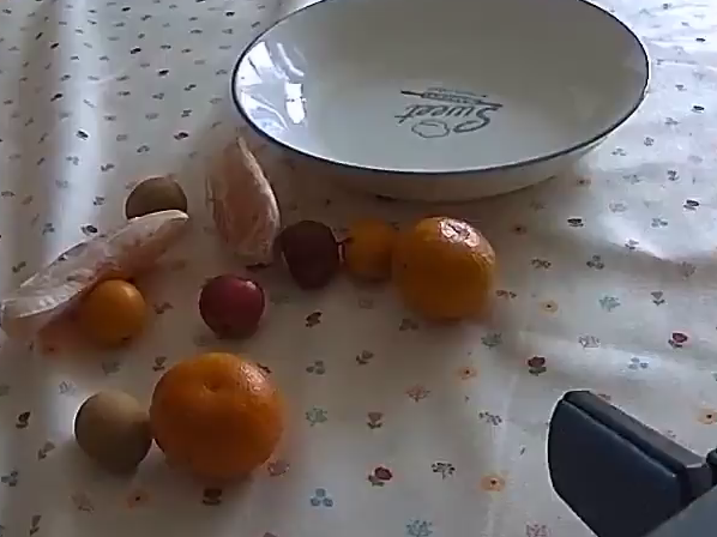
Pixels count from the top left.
the way the red fruit at (233,307) has to move sideways to be horizontally centred in the shot: right.
To sit at the horizontal centre of the frame, the large mandarin should move right.
For the brown longan versus the red fruit at (233,307) in the camera frame, the vertical direction is down.
